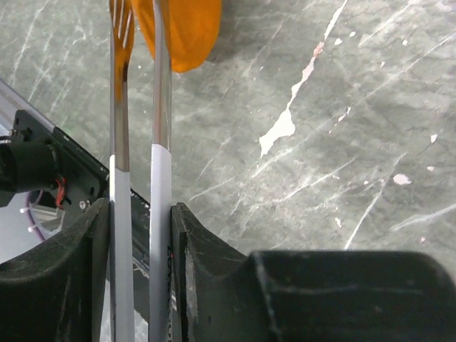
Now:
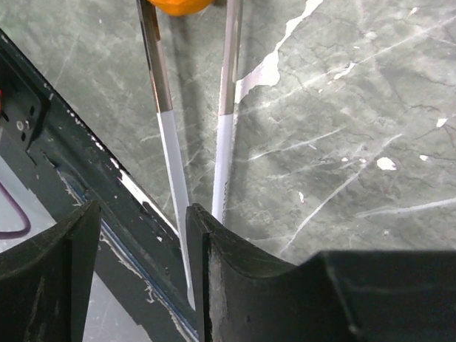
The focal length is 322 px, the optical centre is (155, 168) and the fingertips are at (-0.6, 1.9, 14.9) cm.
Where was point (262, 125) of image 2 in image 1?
[290, 167]
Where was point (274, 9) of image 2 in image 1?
[279, 80]
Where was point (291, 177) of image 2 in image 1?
[325, 206]
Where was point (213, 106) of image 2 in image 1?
[246, 160]
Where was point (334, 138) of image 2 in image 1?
[352, 166]
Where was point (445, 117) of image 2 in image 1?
[435, 133]
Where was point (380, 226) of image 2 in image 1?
[415, 235]
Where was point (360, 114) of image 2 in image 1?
[367, 144]
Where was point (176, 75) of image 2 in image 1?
[211, 141]
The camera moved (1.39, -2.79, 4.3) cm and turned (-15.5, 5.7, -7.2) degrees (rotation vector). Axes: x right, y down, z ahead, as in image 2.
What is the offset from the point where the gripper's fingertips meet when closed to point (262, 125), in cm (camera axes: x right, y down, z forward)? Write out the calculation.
Match in image 1: (290, 167)
Lens distortion: small
Without the rotation = (290, 167) rotated by (15.5, -5.7, 7.2) degrees = (262, 95)
Shift in y = 95 - 125 = -30 px
Pixels from centre = 95 - 168 = -73 px
Depth = (focal length · move down - pixels from centre · move ahead) / shift = (322 · (-2.79) - (-73) · 4.3) / (-30) = (-898.38 - (-313.9)) / (-30) = -584.48 / (-30) = 19.5 cm
Right of the camera = (x - centre x) · depth / focal length = (262 - 155) · 19.5 / 322 = 6.5 cm
Down from the camera = (y - centre y) · depth / focal length = (125 - 168) · 19.5 / 322 = -2.6 cm
Offset = (right, down, depth) - fingertips = (6.5, -2.6, 19.5) - (-0.6, 1.9, 14.9) = (7.1, -4.5, 4.6) cm
Between the fingers? no
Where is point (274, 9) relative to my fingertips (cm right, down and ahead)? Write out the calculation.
Match in image 1: (279, 80)
Lens distortion: small, but there's too little parallax to triangulate reliably
Depth ≈ 17.6 cm
Right of the camera = (x - centre x) · depth / focal length = (274 - 155) · 17.6 / 322 = 6.5 cm
Down from the camera = (y - centre y) · depth / focal length = (9 - 168) · 17.6 / 322 = -8.7 cm
Offset = (right, down, depth) - fingertips = (6.5, -8.7, 17.6) - (-0.6, 1.9, 14.9) = (7.1, -10.6, 2.7) cm
Between the fingers? no
